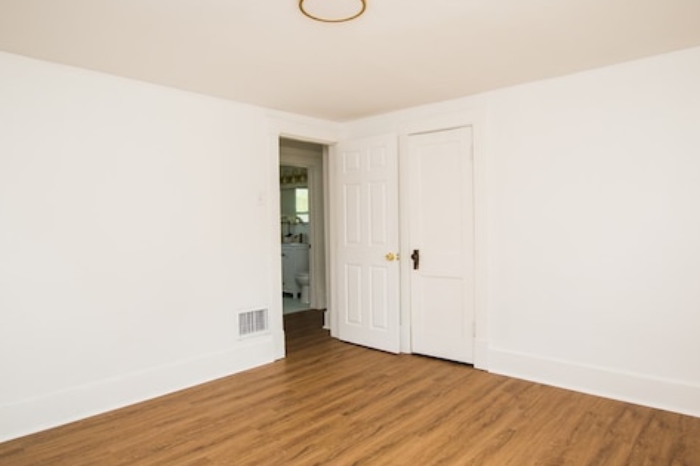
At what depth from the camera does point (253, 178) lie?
166 inches

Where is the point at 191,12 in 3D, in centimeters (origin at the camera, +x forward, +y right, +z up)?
(233, -84, 118)

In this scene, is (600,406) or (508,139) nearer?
(600,406)

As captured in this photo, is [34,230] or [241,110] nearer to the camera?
[34,230]

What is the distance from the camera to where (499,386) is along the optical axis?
11.6 ft

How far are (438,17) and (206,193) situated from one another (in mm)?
2436

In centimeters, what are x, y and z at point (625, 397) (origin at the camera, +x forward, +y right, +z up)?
(322, 202, -120)

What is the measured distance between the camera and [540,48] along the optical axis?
2.87 meters

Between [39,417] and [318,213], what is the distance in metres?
4.12

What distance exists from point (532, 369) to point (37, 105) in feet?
13.7

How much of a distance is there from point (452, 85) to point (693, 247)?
2.11 meters

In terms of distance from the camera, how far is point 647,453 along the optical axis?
8.19 ft

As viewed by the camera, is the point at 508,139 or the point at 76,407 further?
the point at 508,139

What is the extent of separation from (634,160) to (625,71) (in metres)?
0.65

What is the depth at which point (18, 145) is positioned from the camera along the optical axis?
2875mm

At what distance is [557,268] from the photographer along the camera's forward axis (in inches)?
139

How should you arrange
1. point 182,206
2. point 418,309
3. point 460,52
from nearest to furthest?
point 460,52, point 182,206, point 418,309

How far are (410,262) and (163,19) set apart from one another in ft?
9.93

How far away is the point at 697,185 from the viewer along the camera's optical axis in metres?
2.92

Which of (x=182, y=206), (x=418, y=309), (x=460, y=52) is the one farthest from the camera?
(x=418, y=309)

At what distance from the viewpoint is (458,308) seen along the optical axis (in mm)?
4146

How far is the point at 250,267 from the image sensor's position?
4201mm

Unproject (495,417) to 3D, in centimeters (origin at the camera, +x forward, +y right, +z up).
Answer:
(299, 99, -125)
